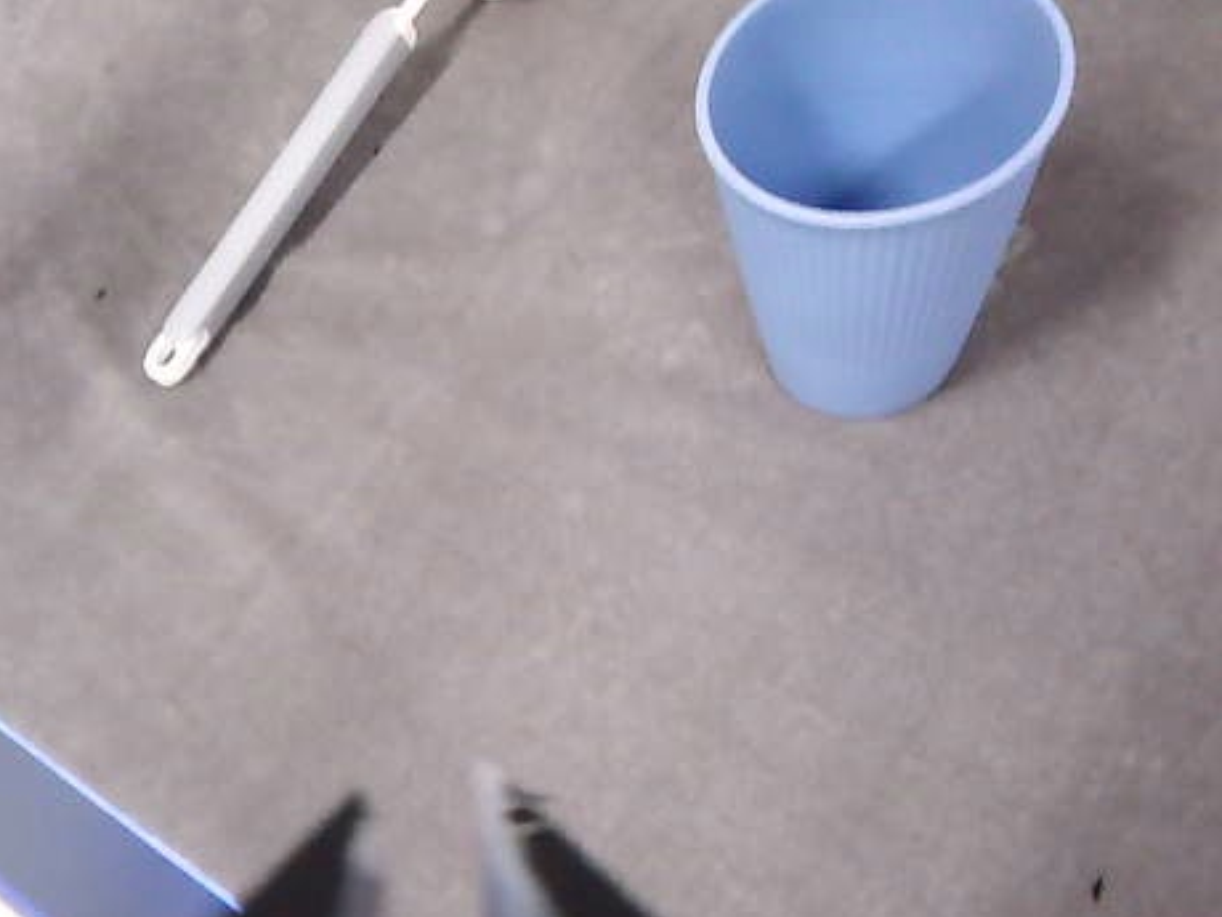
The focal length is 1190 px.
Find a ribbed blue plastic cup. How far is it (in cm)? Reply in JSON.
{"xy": [885, 174], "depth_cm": 33.6}
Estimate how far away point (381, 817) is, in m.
0.360
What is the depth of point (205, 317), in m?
0.441
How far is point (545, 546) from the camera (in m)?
0.379
